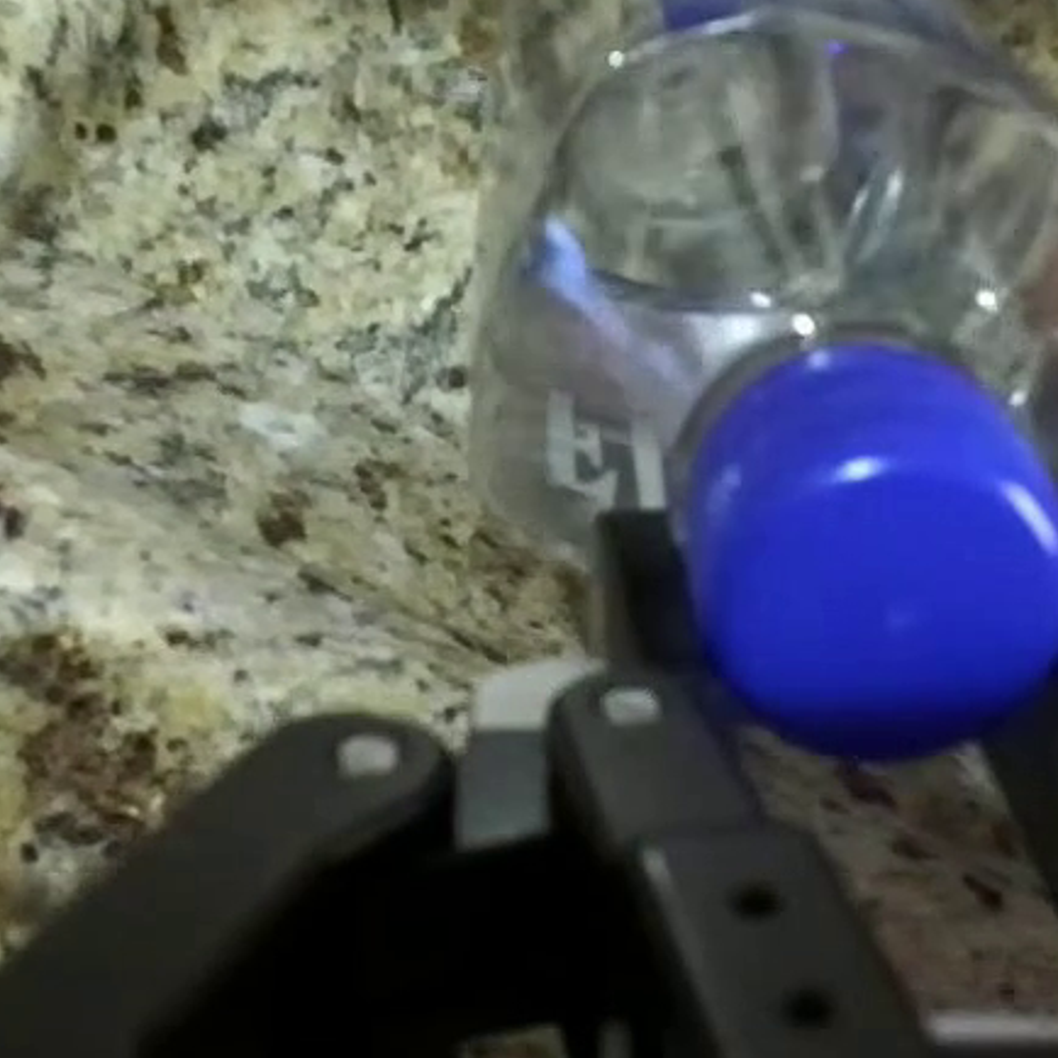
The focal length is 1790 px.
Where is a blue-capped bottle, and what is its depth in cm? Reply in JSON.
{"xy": [815, 240], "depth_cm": 16.9}
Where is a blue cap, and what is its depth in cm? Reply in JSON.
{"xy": [881, 552], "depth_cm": 13.5}
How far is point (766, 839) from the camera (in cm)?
10.4
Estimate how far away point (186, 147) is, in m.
0.312
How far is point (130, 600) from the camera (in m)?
0.224
